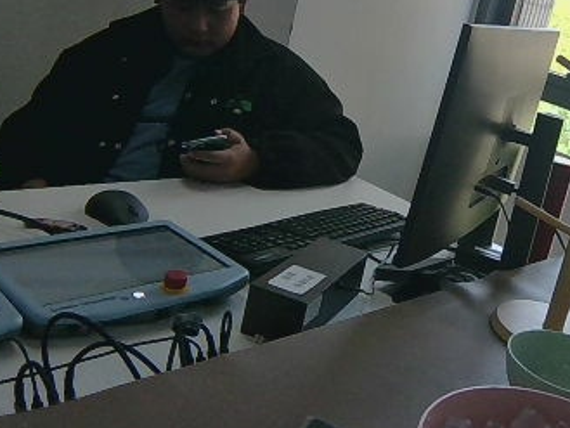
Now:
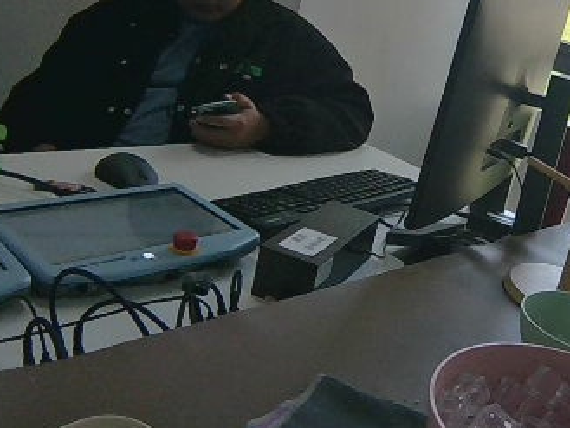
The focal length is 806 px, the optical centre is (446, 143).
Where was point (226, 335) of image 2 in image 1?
[216, 377]
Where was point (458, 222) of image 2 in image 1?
[446, 257]
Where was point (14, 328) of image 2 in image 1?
[5, 370]
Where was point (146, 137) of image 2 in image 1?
[136, 172]
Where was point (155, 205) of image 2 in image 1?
[145, 243]
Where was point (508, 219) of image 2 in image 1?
[496, 253]
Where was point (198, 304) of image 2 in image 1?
[188, 345]
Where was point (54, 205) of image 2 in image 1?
[45, 244]
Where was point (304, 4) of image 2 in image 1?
[294, 34]
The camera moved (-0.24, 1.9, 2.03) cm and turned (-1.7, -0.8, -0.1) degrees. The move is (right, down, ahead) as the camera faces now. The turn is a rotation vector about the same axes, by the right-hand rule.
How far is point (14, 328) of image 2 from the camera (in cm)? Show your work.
Match in image 1: (5, 370)
Lens distortion: small
Corrected for the turn = (5, 370) rotated by (1.7, 0.8, 0.1) degrees = (23, 342)
Parallax in y = 342 - 328 = 14 px
Pixels from centre = 342 - 143 = 199 px
Depth = (focal length × move down - pixels from centre × move ahead) / parallax = (806 × 1.9 - 199 × 2.03) / 14 = (1531.4 - 403.97) / 14 = 1127.43 / 14 = 80.5 cm
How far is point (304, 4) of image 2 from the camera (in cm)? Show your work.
Match in image 1: (294, 34)
Lens distortion: small
Corrected for the turn = (294, 34) rotated by (1.7, 0.8, 0.1) degrees = (305, 10)
Parallax in y = 10 - 4 = 6 px, too small to triangulate
Estimated depth ≈ 236.4 cm
